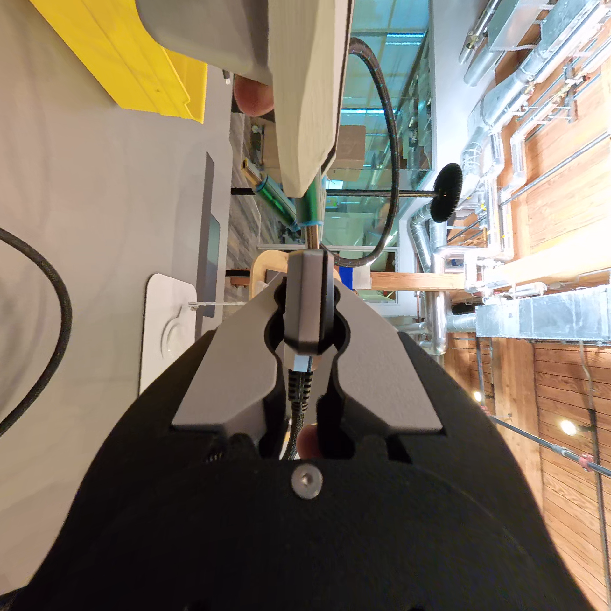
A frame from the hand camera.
What is the depth value of point (371,31)? (in meters)
4.37 metres
Estimate how far from the lens point (235,110) is. (in meters)
1.01 metres
Estimate how far from the lens point (371,193) is. (in meters)
1.88 metres
distance from camera to point (591,579)? (in meters)
2.25 metres
Could you estimate how far point (607,102) is from the camera? (in meters)
1.96 metres
Can you tell if point (523,451) is closer to the camera than point (127,340)? (yes/no)
No
